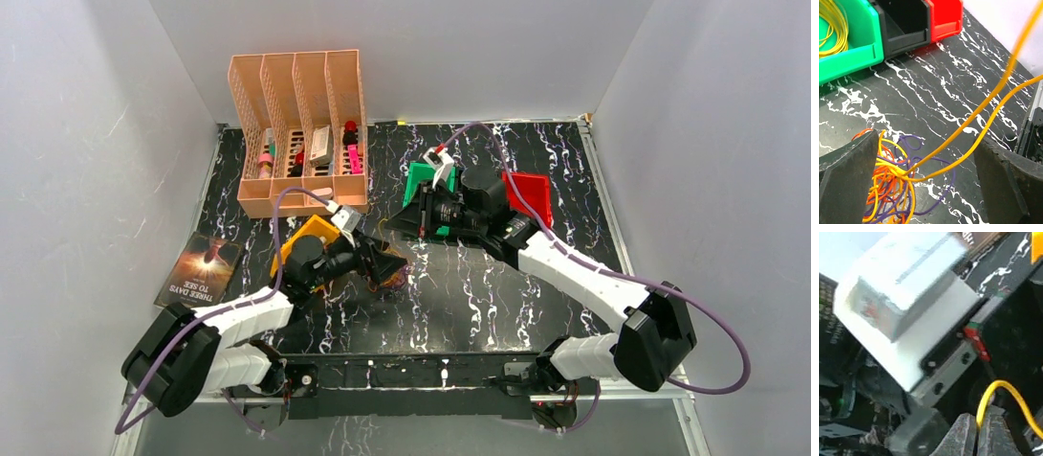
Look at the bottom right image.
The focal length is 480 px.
[request] How much farther from the camera is pixel (822, 265) than pixel (928, 381) (cm)?
[reply] About 53.3 cm.
[request] How much more remote from the camera is pixel (971, 276) than pixel (1013, 428) (cm)?
[reply] About 37.8 cm.
[request] Between pixel (1000, 397) and pixel (1039, 233), which is further from where the shot was taken?
[reply] Pixel (1039, 233).
[request] Measure how far pixel (1039, 233) and pixel (928, 381) are from each other. (in cm)
[reply] About 26.4 cm.
[request] Checking: how far is pixel (971, 276) from pixel (1000, 397) (cm)?
[reply] About 39.7 cm.
[request] What's the camera depth reading for pixel (1038, 312) (cm)?
[reply] About 24.0 cm.
